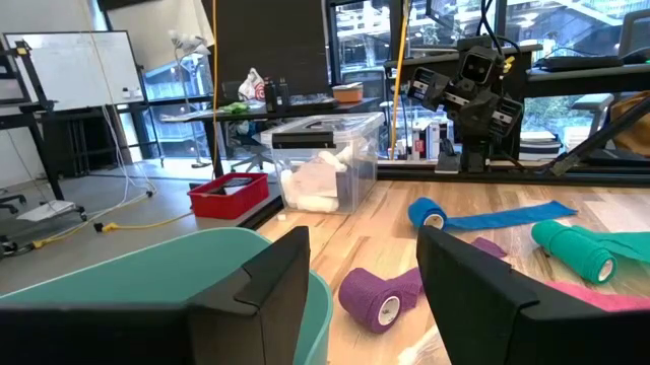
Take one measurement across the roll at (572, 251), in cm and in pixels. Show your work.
Real size ~ 4.0 cm
Edge pixels: (564, 263), (584, 236)
Apparent size = sqrt((584 - 564)**2 + (263 - 236)**2) = 34 px
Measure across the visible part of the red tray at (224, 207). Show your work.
Real size ~ 73.3 cm
Edge pixels: (194, 212), (266, 180)
Apparent size = sqrt((266 - 194)**2 + (212 - 180)**2) = 79 px
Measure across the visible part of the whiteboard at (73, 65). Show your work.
Real size ~ 95.0 cm
Edge pixels: (73, 32), (75, 107)
Apparent size = sqrt((75 - 73)**2 + (107 - 32)**2) = 75 px
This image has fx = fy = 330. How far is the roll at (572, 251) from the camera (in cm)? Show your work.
Depth = focal length * real size / apparent size = 330 * 4.0 / 34 = 38.8 cm
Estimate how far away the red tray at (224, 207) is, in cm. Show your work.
Depth = focal length * real size / apparent size = 330 * 73.3 / 79 = 306.2 cm
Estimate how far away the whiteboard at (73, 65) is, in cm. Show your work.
Depth = focal length * real size / apparent size = 330 * 95.0 / 75 = 418.0 cm
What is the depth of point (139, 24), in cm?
454.6
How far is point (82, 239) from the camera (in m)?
2.619
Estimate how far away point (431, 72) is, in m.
0.577
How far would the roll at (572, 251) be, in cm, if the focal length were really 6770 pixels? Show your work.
Depth = focal length * real size / apparent size = 6770 * 4.0 / 34 = 796.5 cm
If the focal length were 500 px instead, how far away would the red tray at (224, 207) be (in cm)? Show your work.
Depth = focal length * real size / apparent size = 500 * 73.3 / 79 = 463.9 cm
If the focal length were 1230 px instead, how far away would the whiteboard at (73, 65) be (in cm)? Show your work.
Depth = focal length * real size / apparent size = 1230 * 95.0 / 75 = 1558.0 cm
